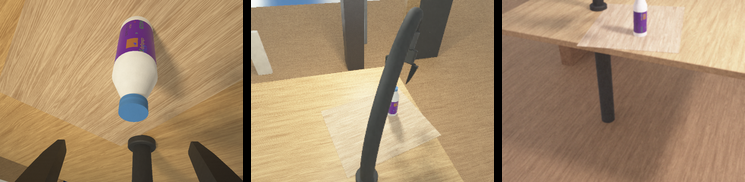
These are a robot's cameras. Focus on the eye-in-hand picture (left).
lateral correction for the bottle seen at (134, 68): right
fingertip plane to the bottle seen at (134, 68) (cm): 7
